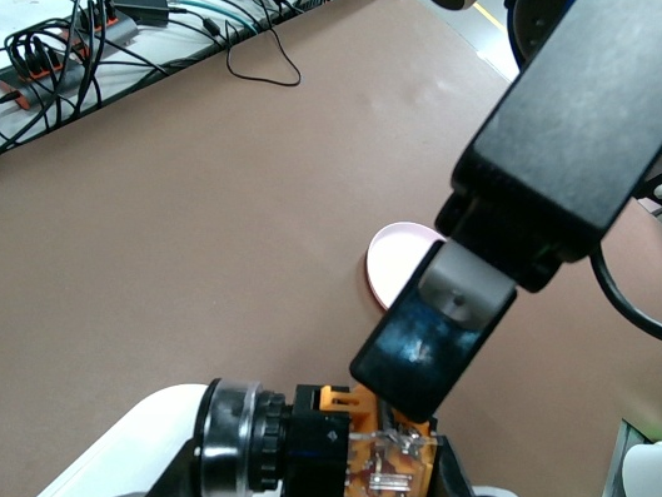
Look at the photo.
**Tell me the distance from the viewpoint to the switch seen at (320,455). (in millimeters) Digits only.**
125

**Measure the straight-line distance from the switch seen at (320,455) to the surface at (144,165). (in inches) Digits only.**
25.5

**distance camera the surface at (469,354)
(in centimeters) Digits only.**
12.8

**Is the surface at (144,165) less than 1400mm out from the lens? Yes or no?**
Yes

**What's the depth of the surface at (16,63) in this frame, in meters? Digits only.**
0.653

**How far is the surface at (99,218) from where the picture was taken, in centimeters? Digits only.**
62.9

